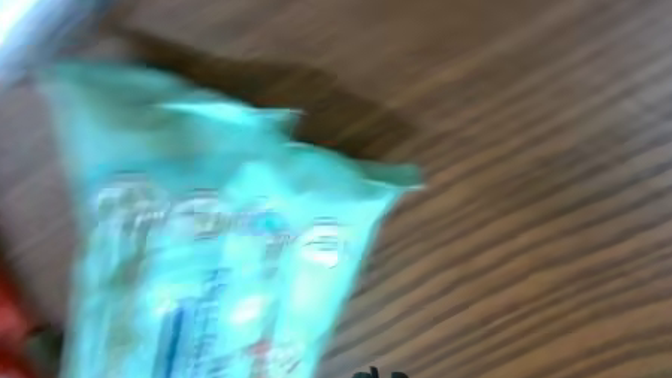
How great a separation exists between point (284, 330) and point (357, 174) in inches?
1.85

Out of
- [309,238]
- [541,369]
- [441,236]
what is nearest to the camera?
[309,238]

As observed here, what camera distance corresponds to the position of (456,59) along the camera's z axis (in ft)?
0.400

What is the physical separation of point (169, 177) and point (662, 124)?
12.8cm

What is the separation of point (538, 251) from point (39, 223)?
15.1cm

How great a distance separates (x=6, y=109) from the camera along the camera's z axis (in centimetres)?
13.6

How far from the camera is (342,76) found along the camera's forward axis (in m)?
0.126

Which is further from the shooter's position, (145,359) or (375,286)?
(375,286)

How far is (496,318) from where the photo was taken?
158 mm

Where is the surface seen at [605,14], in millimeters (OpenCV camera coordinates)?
(66, -43, 114)

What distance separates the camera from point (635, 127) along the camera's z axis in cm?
12.6

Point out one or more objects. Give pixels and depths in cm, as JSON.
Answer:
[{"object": "teal pack", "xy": [206, 308], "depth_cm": 12.5}]

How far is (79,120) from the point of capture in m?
0.115

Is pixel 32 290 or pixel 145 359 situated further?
pixel 32 290

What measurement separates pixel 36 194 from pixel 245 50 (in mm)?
77

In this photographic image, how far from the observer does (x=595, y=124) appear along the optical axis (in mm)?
127

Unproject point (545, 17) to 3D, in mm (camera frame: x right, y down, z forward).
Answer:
(51, -42, 116)

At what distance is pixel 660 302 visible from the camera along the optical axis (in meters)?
0.152
